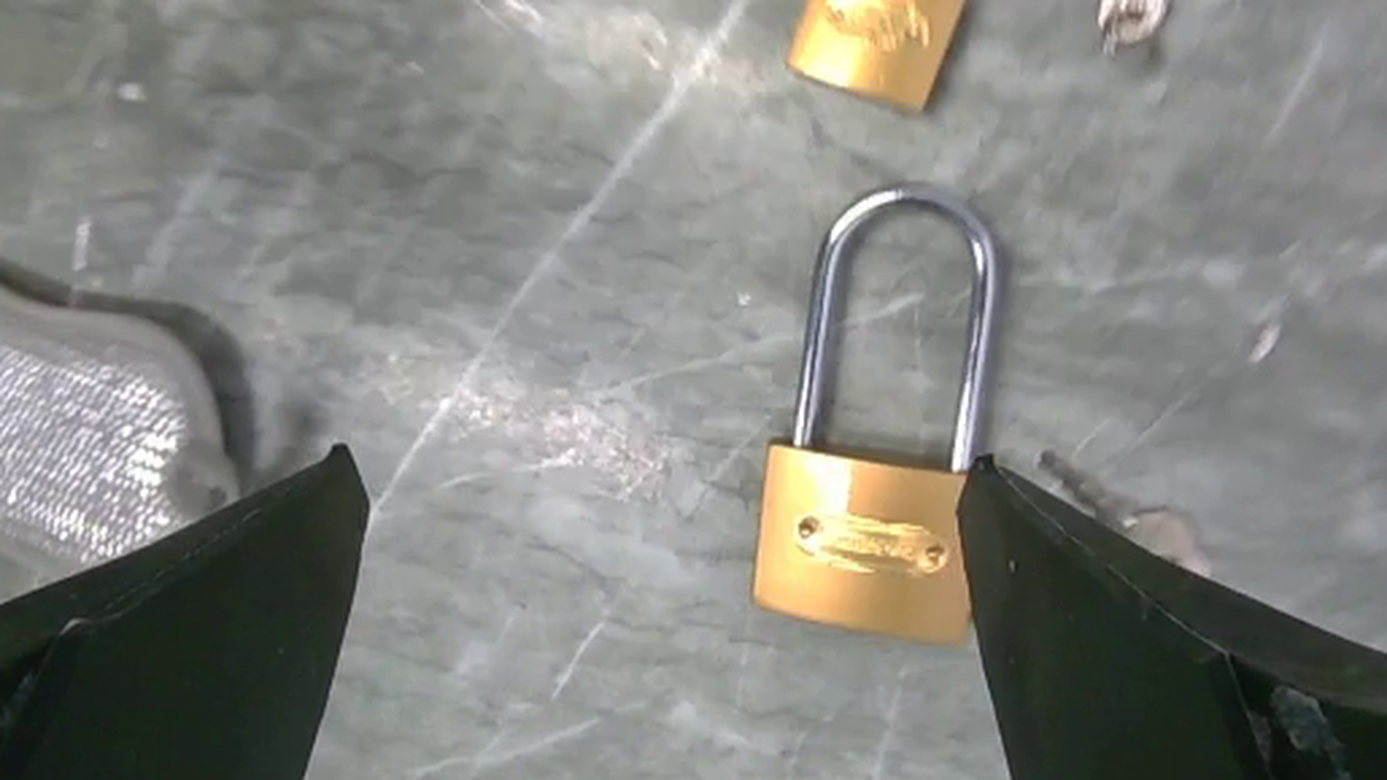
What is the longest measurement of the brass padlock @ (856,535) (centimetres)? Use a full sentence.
A ruler laid along the brass padlock @ (856,535) would read about 11.3 cm.
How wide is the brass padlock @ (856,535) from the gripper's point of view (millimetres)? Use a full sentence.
The real width of the brass padlock @ (856,535) is roughly 48 mm.
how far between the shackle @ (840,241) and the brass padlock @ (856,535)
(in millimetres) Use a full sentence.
A straight line from the shackle @ (840,241) to the brass padlock @ (856,535) would be 75 mm long.
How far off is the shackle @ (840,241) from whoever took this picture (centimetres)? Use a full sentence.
In camera coordinates, the shackle @ (840,241) has a depth of 26.9 cm.
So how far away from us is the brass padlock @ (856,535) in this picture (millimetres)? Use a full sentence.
Seen from the camera, the brass padlock @ (856,535) lies at a depth of 270 mm.
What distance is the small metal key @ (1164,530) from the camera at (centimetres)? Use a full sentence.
The small metal key @ (1164,530) lies at roughly 26.6 cm from the camera.
